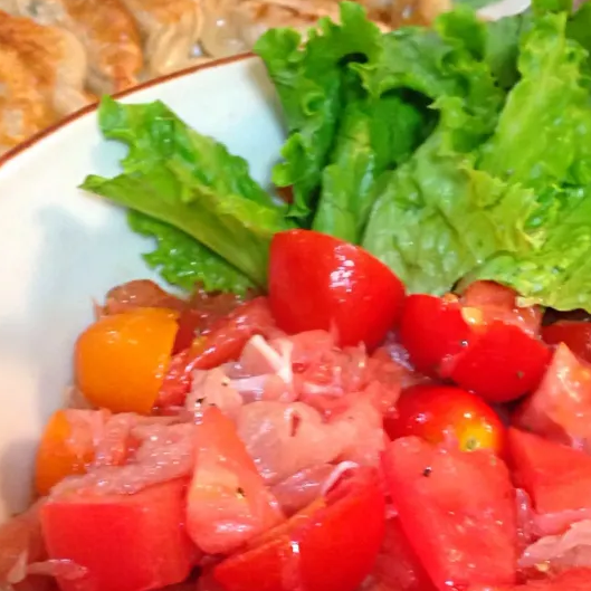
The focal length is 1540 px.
Which is the closer of the two, point (415, 65) or the tomato salad at (466, 565)? The tomato salad at (466, 565).
Tell me how far into the scene the orange cherry tomato at (125, 359) sits, measured from the camera. 27.3 cm.
Taking 20 cm as the threshold, is point (278, 380) beyond it from the camera? Yes.
Estimate the distance from the camera to point (394, 273). 29.5 cm.
how far is the tomato salad at (466, 565) from the orange cherry tomato at (125, 359) in real life 7.5 cm.
